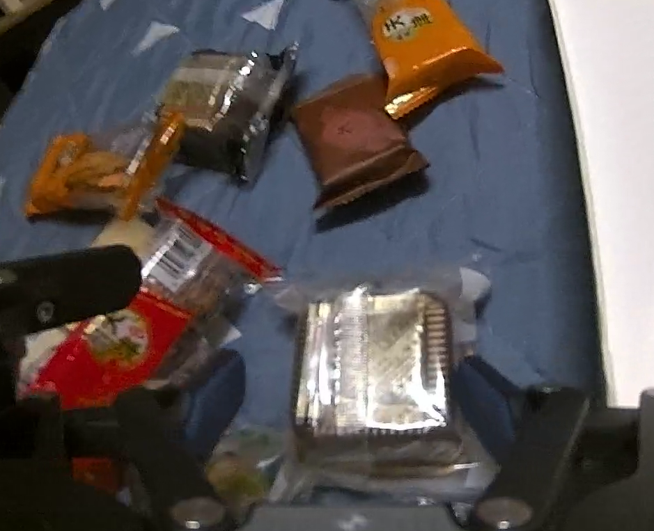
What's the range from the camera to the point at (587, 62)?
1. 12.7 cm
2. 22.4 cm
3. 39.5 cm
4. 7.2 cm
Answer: 2. 22.4 cm
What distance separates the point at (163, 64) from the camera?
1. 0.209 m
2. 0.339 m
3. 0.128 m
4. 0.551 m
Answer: 2. 0.339 m
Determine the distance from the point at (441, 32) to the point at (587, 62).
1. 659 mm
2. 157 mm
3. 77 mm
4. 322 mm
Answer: 3. 77 mm
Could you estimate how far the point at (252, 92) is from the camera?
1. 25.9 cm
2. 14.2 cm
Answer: 1. 25.9 cm
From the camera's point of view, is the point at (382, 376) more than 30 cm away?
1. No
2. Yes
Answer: 1. No
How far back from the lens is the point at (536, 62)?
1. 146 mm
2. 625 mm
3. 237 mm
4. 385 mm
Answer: 3. 237 mm
